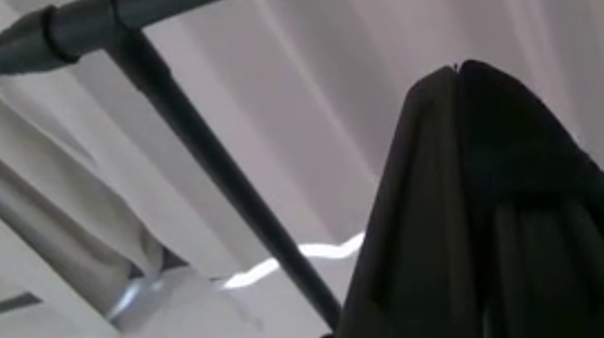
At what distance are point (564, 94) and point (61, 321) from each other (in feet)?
4.621

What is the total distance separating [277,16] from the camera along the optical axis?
4.191 feet

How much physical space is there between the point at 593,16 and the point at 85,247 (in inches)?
50.83

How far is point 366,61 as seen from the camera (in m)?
1.338

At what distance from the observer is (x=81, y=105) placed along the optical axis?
148.6cm

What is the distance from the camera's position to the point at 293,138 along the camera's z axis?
1.504 m

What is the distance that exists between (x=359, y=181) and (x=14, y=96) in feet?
2.324

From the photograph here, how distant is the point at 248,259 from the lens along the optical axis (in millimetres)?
1799

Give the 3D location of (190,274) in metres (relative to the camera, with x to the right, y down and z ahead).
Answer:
(-0.270, 0.263, 1.896)

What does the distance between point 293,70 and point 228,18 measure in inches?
6.23

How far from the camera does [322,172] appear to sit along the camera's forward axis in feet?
5.156

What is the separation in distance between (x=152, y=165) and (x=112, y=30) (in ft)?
4.031

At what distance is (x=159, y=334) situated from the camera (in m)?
1.822

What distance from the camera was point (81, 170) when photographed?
1.697 meters

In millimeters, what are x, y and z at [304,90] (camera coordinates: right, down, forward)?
(9, -153, 1400)

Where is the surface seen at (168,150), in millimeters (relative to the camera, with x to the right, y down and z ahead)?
(-268, -41, 1540)

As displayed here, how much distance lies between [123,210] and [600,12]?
46.11 inches

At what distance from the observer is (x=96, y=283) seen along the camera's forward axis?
1885mm
